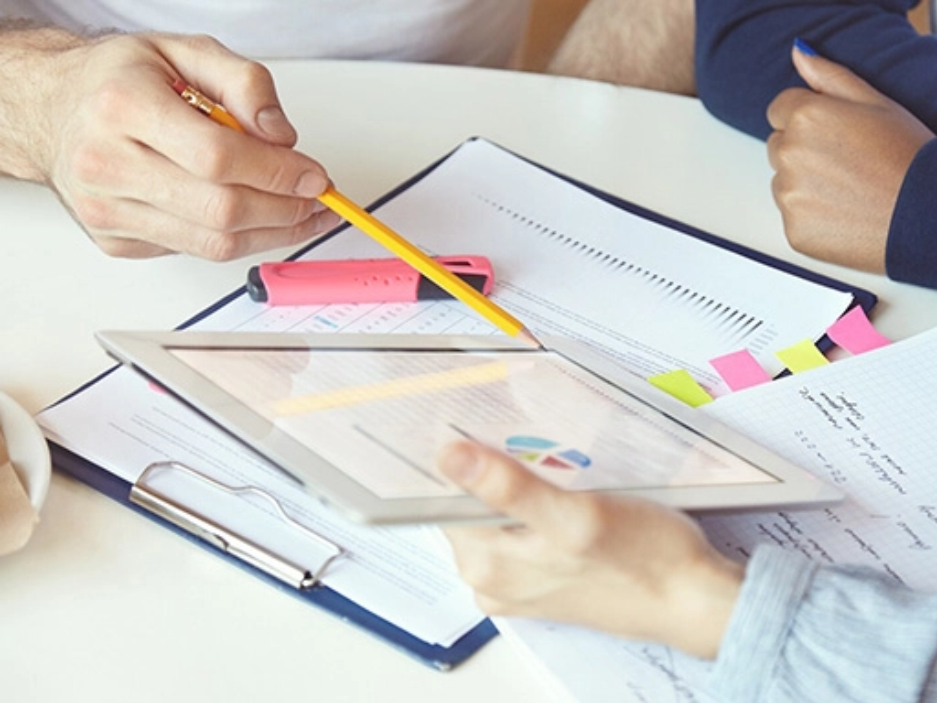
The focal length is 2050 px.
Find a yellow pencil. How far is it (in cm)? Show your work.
Pixel: (385, 235)
Endpoints: (172, 85), (538, 345)
Size in pixels = √((538 − 172)² + (345 − 85)²) = 449 px
True size ≈ 18.1 cm
Distance = focal length × true size / size in pixels = 2050 × 18.1 / 449 = 82.6 cm
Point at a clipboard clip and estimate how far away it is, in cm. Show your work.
Pixel: (227, 535)
Endpoints: (138, 480), (324, 572)
Size in pixels = √((324 − 138)² + (572 − 480)²) = 208 px
True size ≈ 7.4 cm
Distance = focal length × true size / size in pixels = 2050 × 7.4 / 208 = 72.9 cm
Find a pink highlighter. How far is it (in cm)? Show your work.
Pixel: (359, 281)
Endpoints: (247, 284), (491, 275)
Size in pixels = √((491 − 247)² + (284 − 275)²) = 244 px
True size ≈ 10.1 cm
Distance = focal length × true size / size in pixels = 2050 × 10.1 / 244 = 84.9 cm
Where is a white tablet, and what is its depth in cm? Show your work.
Pixel: (449, 398)
Endpoints: (97, 337), (839, 497)
Size in pixels = √((839 − 97)² + (497 − 337)²) = 759 px
True size ≈ 26.8 cm
Distance = focal length × true size / size in pixels = 2050 × 26.8 / 759 = 72.4 cm
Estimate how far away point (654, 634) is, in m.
0.70
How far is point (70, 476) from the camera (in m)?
0.76
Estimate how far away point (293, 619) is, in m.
0.71
